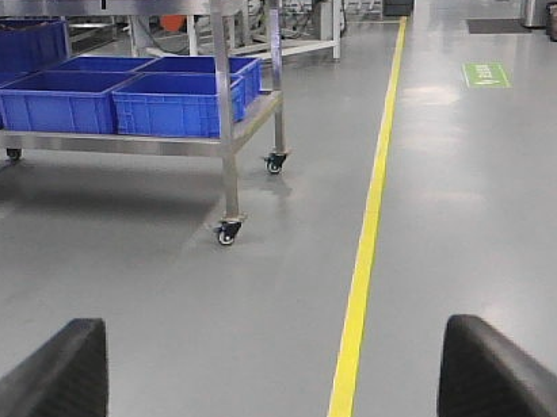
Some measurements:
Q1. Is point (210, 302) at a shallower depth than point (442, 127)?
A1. yes

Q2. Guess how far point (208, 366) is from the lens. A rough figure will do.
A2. Approximately 1.8 meters.

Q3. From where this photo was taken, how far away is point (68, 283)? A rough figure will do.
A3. Looks like 2.3 meters.

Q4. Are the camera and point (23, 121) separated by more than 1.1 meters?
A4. yes

